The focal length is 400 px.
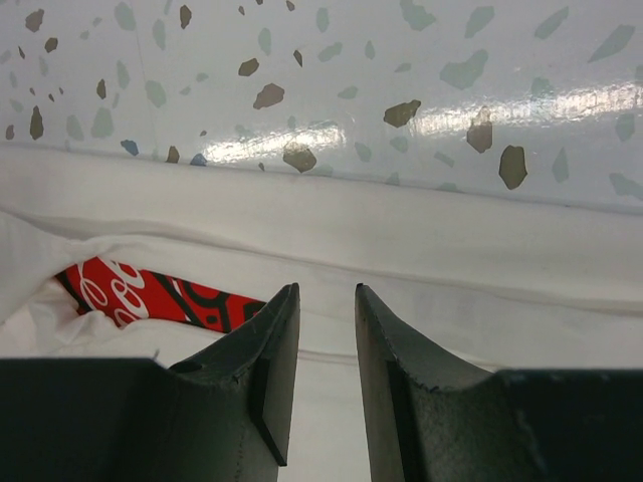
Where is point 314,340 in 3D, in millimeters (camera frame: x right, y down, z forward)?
(-9, 59, 249)

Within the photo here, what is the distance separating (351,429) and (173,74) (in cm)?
25.1

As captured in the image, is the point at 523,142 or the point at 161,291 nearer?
the point at 523,142

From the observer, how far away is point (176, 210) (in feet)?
0.868

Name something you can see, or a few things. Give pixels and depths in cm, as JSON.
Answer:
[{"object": "folded hem", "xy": [451, 250], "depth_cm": 20.7}]

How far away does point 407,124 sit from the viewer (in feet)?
0.660

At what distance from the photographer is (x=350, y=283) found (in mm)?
232

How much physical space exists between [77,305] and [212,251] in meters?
0.151

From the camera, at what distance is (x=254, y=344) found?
0.087 meters

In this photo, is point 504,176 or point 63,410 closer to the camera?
point 63,410

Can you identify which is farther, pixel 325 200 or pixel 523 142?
pixel 325 200

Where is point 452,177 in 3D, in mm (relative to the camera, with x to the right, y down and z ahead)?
(62, -35, 199)

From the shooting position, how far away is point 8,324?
36.4cm

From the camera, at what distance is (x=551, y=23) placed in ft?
0.559

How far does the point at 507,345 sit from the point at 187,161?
0.720ft

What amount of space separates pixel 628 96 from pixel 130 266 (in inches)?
12.28

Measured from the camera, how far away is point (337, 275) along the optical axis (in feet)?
0.766

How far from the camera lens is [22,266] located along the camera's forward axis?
0.337 metres
